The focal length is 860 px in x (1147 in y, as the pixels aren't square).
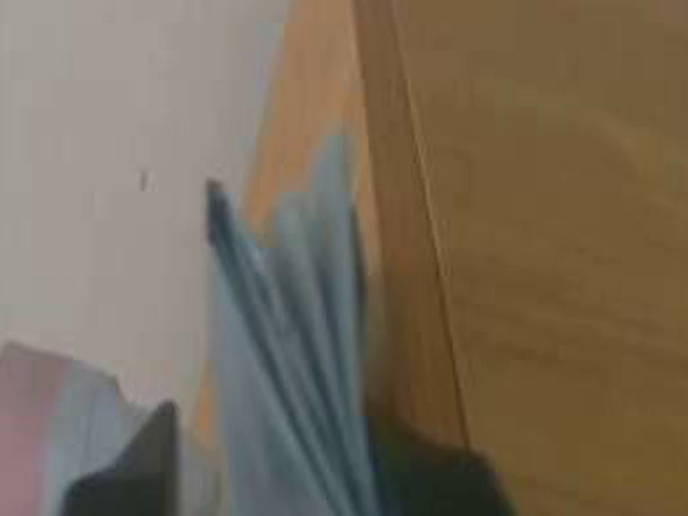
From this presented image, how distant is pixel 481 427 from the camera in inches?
6.27

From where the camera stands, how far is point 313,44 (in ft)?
1.010

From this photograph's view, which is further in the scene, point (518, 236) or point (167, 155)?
point (167, 155)

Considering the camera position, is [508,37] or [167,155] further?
[167,155]

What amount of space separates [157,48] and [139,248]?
0.089 m

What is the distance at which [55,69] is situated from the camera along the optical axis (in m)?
0.420

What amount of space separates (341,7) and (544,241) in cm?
9.6

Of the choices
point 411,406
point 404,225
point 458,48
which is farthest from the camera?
point 458,48

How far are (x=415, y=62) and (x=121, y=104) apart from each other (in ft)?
0.759

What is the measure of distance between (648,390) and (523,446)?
0.122 ft

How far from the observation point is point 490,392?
0.166m

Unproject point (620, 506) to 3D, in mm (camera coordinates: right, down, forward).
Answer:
(48, 33, 158)

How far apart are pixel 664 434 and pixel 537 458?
1.24 inches

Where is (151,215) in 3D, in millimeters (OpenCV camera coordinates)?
(-105, -18, 461)

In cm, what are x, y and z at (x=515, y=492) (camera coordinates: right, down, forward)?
(2.9, 3.1, 15.2)

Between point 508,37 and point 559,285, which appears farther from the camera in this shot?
point 508,37

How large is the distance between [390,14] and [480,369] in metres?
0.112

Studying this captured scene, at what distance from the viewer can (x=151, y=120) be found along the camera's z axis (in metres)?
0.438

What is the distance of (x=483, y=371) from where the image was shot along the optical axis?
0.170 metres

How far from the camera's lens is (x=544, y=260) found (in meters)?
0.201

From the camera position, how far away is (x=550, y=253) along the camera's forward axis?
8.01 inches

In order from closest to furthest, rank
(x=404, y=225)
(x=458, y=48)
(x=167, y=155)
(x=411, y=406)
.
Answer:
1. (x=411, y=406)
2. (x=404, y=225)
3. (x=458, y=48)
4. (x=167, y=155)

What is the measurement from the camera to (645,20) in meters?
0.317
